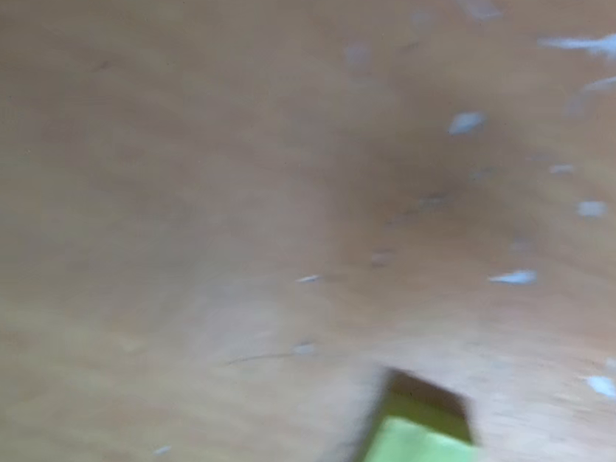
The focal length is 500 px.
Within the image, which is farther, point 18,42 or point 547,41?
point 18,42

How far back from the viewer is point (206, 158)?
0.15 m

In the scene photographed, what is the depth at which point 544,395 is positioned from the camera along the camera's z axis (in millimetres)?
145

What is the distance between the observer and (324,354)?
6.04 inches

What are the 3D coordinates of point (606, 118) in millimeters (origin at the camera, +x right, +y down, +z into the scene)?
(86, -32, 129)

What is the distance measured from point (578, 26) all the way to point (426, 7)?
4.3 centimetres

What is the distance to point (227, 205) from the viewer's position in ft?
0.49

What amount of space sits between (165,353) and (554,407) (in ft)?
0.39

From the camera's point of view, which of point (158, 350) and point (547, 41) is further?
point (158, 350)

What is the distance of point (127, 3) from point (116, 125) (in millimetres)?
28

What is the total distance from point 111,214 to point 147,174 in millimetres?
14

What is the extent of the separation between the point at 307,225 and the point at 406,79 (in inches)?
1.86

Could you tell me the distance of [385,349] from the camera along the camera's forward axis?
150mm

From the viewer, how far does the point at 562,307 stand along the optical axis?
0.458 feet

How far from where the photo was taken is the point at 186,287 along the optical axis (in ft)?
0.51

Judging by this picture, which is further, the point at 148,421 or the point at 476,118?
the point at 148,421

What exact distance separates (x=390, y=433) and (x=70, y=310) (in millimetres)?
92

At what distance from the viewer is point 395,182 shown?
0.14 meters

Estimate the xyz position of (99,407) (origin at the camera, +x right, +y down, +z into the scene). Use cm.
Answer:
(-5.5, 4.7, 16.6)

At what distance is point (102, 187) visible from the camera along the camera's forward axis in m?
0.15

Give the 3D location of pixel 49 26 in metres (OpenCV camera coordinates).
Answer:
(-0.057, -0.045, 0.150)
